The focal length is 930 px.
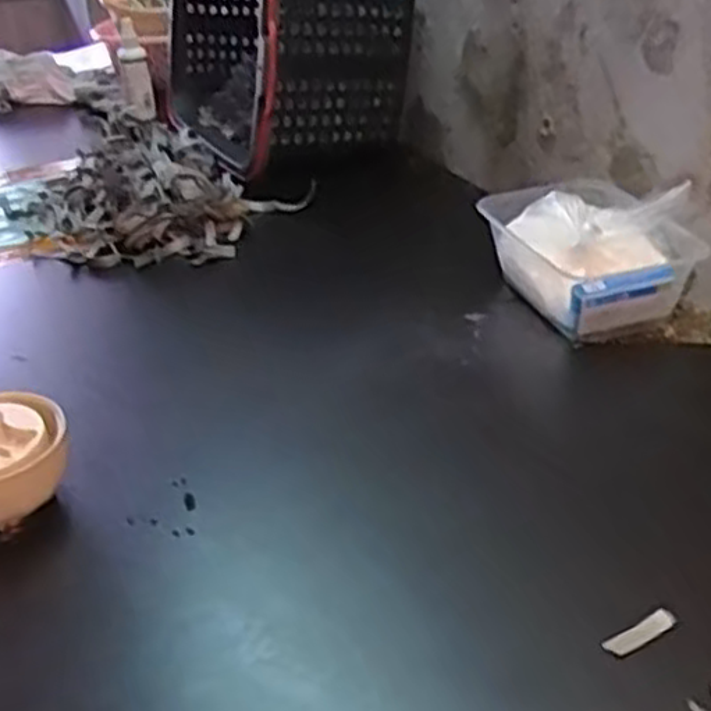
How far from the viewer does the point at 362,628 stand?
1.468 ft

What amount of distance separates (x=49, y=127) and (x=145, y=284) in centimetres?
77.2

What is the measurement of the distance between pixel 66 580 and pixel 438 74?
0.737 metres

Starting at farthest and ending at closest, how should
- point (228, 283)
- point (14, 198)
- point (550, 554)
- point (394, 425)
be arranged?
1. point (14, 198)
2. point (228, 283)
3. point (394, 425)
4. point (550, 554)

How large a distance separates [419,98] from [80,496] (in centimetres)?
67.9

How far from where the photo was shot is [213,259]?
859mm

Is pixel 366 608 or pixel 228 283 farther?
pixel 228 283

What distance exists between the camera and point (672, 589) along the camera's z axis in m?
0.457

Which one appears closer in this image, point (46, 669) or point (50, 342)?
point (46, 669)

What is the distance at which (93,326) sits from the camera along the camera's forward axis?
754 millimetres

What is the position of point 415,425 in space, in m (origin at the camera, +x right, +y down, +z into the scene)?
(0.038, 0.045, 0.605)

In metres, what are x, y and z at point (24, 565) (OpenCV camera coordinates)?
(-0.184, 0.117, 0.508)

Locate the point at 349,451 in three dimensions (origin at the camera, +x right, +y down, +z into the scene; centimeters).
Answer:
(-0.4, 6.0, 57.7)

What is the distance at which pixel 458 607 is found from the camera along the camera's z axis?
18.04 inches

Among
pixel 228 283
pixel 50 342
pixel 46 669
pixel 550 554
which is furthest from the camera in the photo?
pixel 228 283

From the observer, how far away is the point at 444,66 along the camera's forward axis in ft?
3.354

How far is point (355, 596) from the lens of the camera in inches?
18.35

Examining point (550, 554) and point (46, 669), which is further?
point (550, 554)

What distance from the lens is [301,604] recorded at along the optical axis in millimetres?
461

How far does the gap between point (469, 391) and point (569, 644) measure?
231 mm

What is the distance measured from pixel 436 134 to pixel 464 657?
30.02 inches

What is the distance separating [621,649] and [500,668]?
0.056 meters

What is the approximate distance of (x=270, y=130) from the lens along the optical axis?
1.021 m
